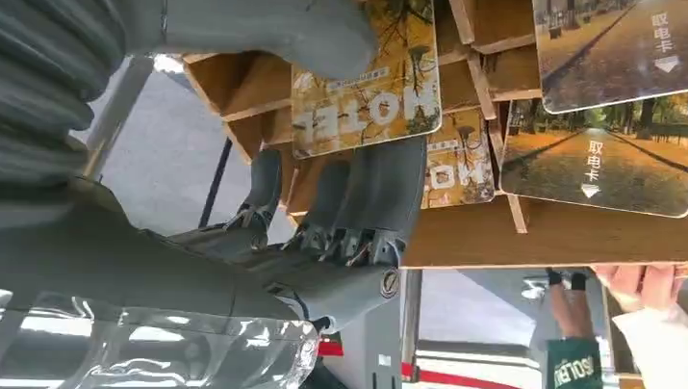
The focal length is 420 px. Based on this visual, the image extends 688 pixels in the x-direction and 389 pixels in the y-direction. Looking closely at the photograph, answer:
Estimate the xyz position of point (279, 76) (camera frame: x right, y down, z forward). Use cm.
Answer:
(-2.5, -4.6, 16.4)

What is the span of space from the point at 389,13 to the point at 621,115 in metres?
0.079

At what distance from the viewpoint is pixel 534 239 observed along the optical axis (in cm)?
15.6

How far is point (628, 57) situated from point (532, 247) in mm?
82

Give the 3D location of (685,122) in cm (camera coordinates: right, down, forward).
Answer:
(10.0, -2.1, 11.5)

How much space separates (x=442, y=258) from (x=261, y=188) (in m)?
0.079

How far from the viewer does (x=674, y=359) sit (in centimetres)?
57.9

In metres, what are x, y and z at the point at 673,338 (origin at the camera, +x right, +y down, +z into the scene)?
(0.478, 0.210, 0.577)

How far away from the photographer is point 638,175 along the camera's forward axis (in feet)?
0.389

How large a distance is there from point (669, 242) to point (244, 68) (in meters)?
0.172

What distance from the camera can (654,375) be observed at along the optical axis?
597mm

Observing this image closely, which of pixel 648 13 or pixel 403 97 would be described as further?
pixel 403 97

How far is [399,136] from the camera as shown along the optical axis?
0.409ft

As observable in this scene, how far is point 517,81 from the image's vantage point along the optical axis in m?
0.110

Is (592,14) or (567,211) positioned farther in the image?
(567,211)

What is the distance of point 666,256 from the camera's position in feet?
0.433

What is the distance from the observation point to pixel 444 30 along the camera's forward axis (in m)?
0.125

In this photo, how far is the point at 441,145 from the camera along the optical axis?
0.151 meters

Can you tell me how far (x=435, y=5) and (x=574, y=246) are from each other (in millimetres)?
98

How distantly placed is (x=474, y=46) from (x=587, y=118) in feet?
0.144
